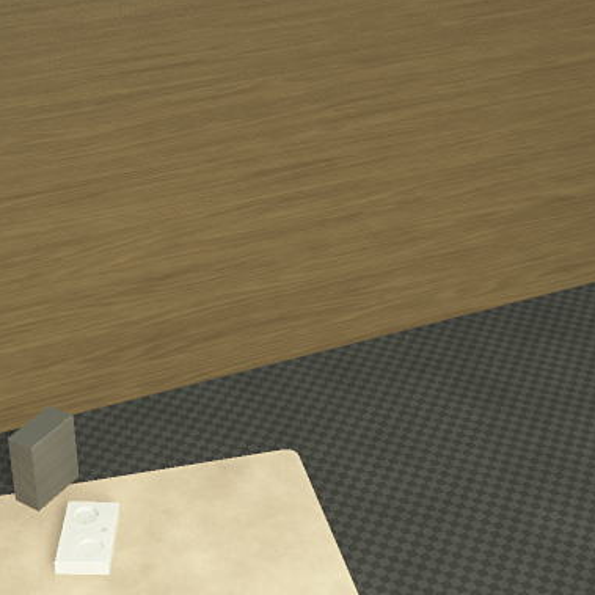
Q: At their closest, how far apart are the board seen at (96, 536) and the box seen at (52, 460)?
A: 2.3 cm
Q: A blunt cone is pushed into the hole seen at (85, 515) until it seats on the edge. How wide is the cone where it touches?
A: 2.2 cm
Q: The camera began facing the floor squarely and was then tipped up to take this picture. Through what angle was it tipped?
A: 57 degrees
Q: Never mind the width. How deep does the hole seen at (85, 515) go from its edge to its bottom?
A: 0.5 cm
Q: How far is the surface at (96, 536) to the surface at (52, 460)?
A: 8.2 cm
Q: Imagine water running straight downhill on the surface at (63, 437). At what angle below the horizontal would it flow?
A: 90 degrees
